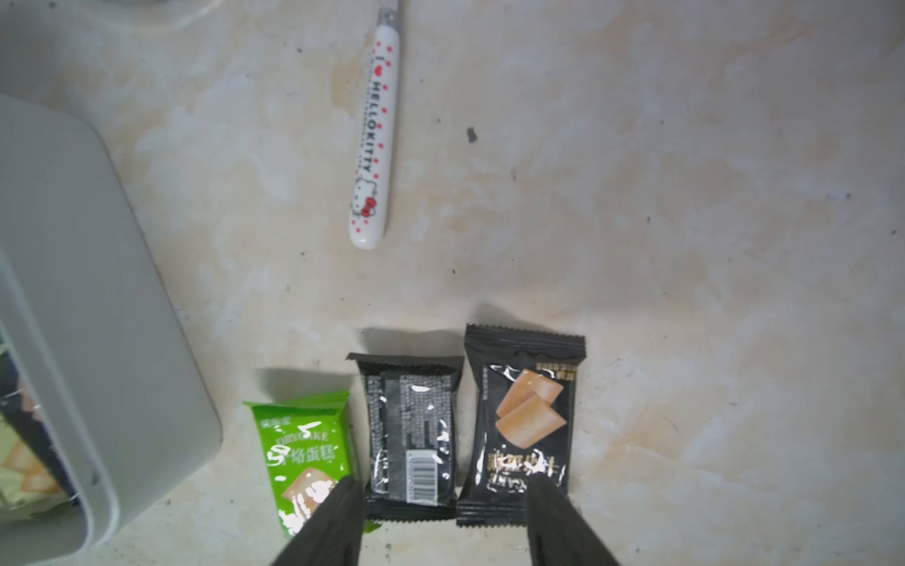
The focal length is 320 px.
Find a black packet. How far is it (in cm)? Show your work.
Location: (526, 413)
Endpoints: (516, 524), (526, 331)
Apparent size = √((526 - 516)² + (524 - 331)²) = 193 px
Physical size ≈ 8.4 cm
Distance = focal length · physical size / apparent size = 320 · 8.4 / 193 = 13.9 cm
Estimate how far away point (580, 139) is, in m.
0.131
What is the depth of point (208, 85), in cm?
14.6
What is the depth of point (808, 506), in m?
0.140
